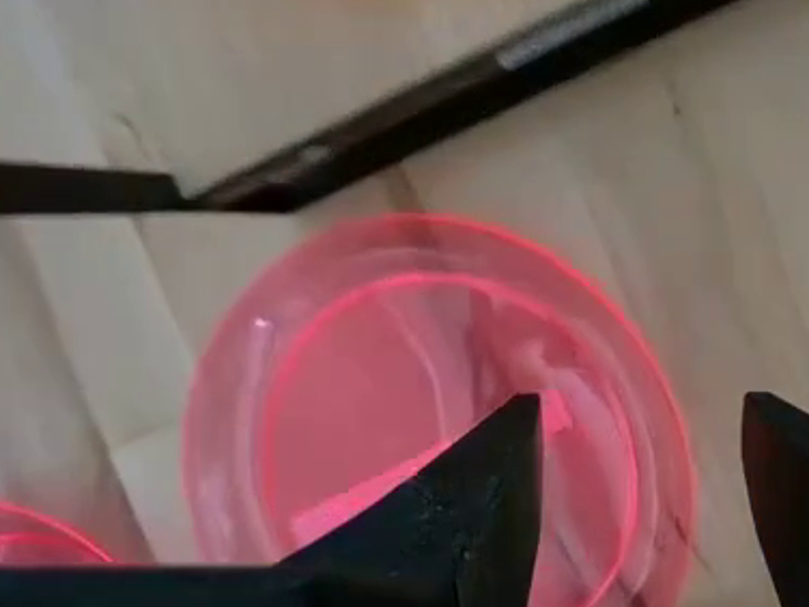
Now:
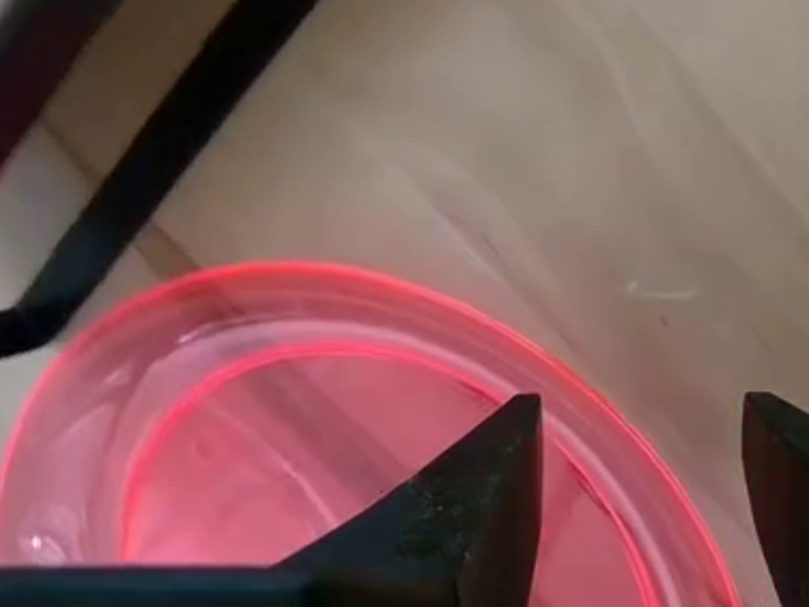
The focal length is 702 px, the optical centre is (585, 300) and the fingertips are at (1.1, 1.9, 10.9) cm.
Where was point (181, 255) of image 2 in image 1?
[414, 198]
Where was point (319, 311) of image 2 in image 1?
[494, 261]
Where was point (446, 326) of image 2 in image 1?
[573, 293]
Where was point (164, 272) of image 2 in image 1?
[397, 205]
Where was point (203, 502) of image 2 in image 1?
[358, 363]
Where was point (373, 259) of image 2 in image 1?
[545, 241]
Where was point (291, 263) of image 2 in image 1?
[490, 228]
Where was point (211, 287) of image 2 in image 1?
[425, 224]
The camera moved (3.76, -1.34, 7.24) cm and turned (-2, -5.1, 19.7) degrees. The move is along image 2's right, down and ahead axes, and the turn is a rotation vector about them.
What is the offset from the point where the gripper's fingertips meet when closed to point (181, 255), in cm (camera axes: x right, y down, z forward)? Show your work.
In image 1: (414, 198)
Lens distortion: small
With the camera's turn undone = (414, 198) rotated by (2, 5.1, -19.7) degrees = (449, 228)
Parallax in x = 449 − 181 = 268 px
Pixels from centre = 449 − 585 = -136 px
Depth = (focal length × move right − pixels from centre × move ahead) / parallax = (702 × 3.76 − (-136) × 7.24) / 268 = (2639.52 − (-984.64)) / 268 = 3624.16 / 268 = 13.5 cm
Right of the camera = (x − centre x) × depth / focal length = (181 − 585) × 13.5 / 702 = -7.8 cm
Down from the camera = (y − centre y) × depth / focal length = (255 − 300) × 13.5 / 702 = -0.9 cm
Offset = (right, down, depth) − fingertips = (-7.8, -0.9, 13.5) − (1.1, 1.9, 10.9) = (-8.9, -2.8, 2.6) cm
Would closing now pinch that exact spot? no
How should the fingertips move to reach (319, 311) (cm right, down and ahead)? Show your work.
In image 1: (494, 261)
Lens distortion: small
With the camera's turn undone = (494, 261) rotated by (2, 5.1, -19.7) degrees = (544, 259)
Parallax in x = 544 − 319 = 225 px
Pixels from centre = 544 − 585 = -41 px
Depth = (focal length × move right − pixels from centre × move ahead) / parallax = (702 × 3.76 − (-41) × 7.24) / 225 = (2639.52 − (-296.84)) / 225 = 2936.36 / 225 = 13.1 cm
Right of the camera = (x − centre x) × depth / focal length = (319 − 585) × 13.1 / 702 = -5.0 cm
Down from the camera = (y − centre y) × depth / focal length = (311 − 300) × 13.1 / 702 = 0.2 cm
Offset = (right, down, depth) − fingertips = (-5.0, 0.2, 13.1) − (1.1, 1.9, 10.9) = (-6.1, -1.7, 2.2) cm
Would closing now pinch that exact spot? no
